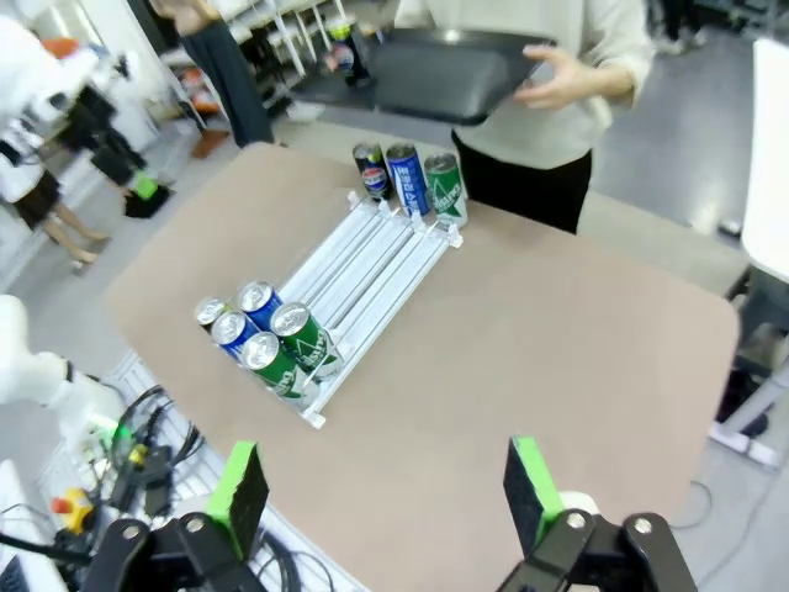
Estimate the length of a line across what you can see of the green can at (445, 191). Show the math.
True size ~ 5.3 cm
Edges: (430, 194), (462, 188)
Size in the image = sqrt((462 - 430)**2 + (194 - 188)**2) = 33 px
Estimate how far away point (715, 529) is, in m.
1.039
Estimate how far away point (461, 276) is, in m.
0.693
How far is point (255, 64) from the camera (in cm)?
278.2
